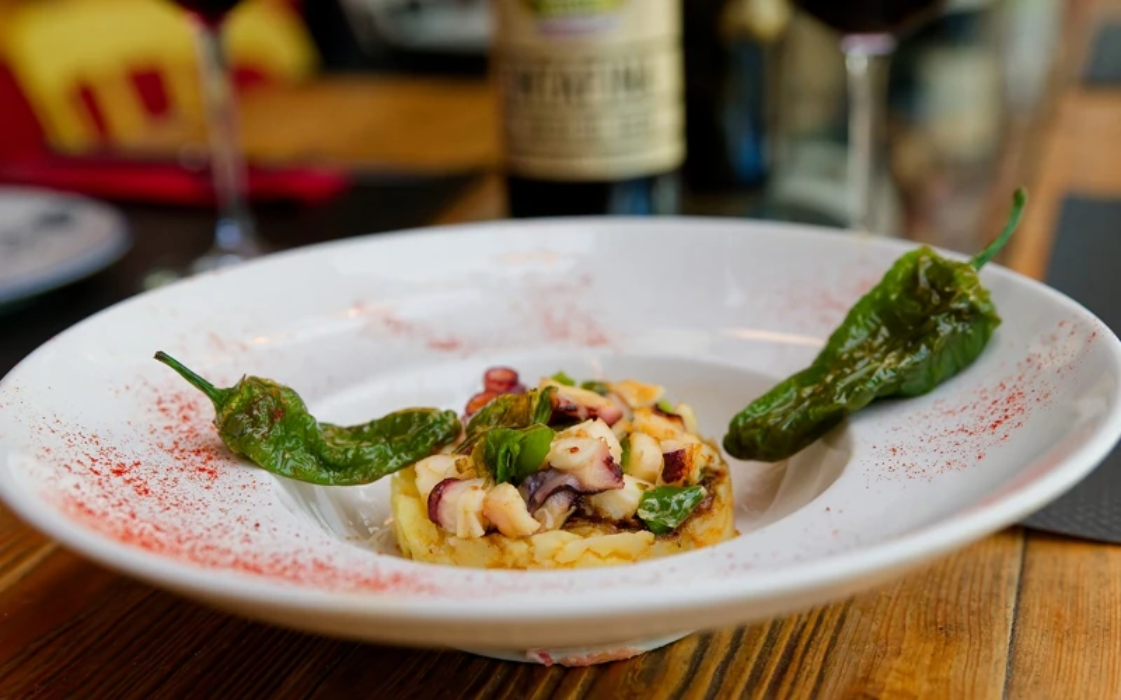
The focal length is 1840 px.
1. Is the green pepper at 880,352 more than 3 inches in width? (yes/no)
no
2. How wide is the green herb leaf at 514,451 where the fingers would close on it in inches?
0.7 inches
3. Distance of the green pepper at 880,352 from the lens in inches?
19.6 inches
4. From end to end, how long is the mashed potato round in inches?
3.2 inches
